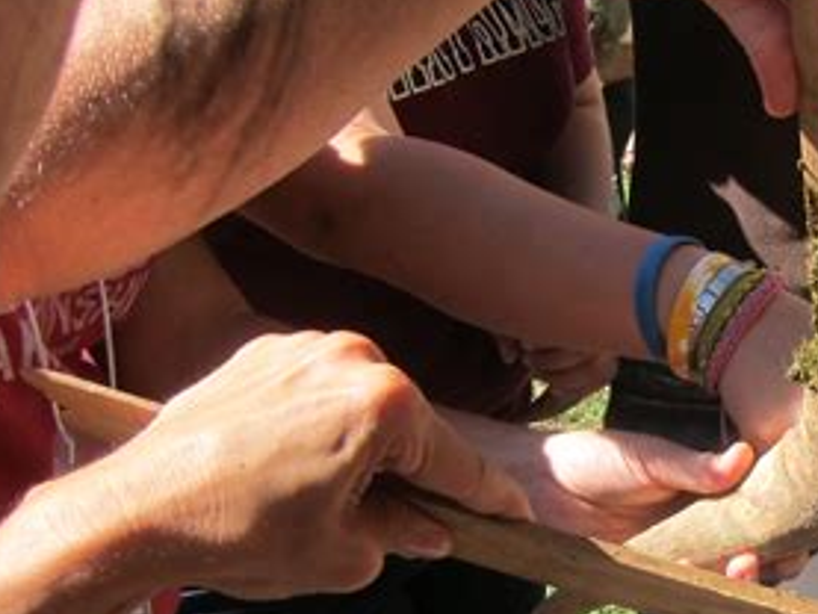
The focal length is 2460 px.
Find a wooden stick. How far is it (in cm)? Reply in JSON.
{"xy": [612, 565], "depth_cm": 90.9}
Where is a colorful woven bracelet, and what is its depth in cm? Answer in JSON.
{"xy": [689, 308], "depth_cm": 114.6}
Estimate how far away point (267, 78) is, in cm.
96.3
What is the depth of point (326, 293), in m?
1.269
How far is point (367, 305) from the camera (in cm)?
128.5
